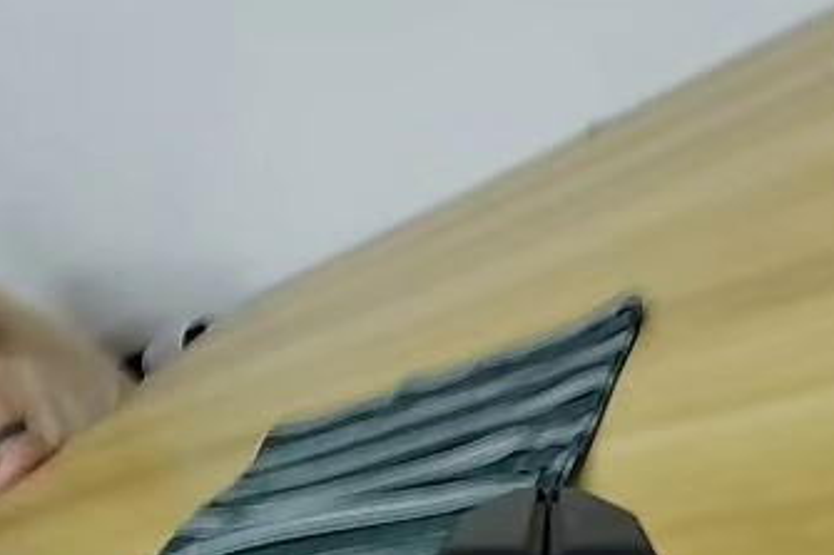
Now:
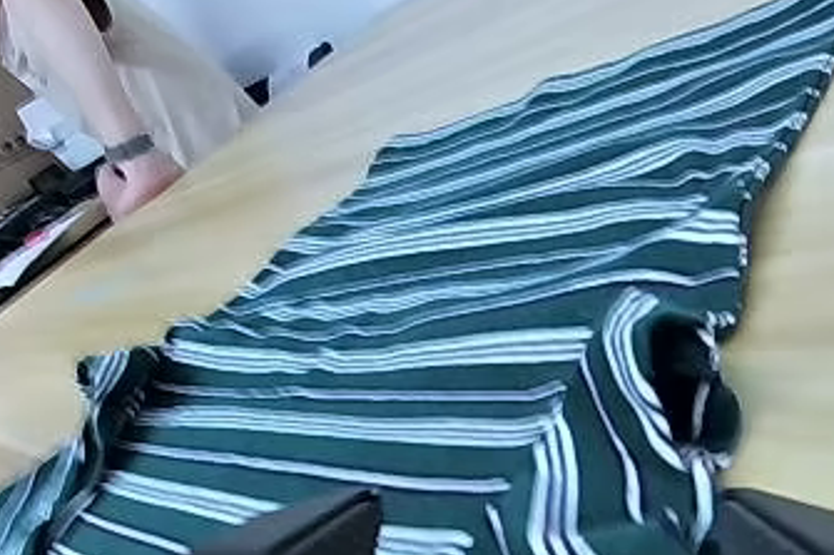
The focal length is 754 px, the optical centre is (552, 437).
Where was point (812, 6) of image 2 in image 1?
[595, 330]
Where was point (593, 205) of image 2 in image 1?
[452, 490]
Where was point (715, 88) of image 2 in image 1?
[534, 394]
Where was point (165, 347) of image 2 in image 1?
out of view
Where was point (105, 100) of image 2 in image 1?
out of view
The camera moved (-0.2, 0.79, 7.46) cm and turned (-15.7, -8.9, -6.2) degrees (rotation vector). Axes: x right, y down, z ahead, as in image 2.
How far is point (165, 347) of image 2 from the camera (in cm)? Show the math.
Match in image 1: out of view, so can't triangulate
Depth: about 38.2 cm
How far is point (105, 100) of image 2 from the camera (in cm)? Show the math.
Match in image 1: out of view, so can't triangulate
Depth: about 93.9 cm
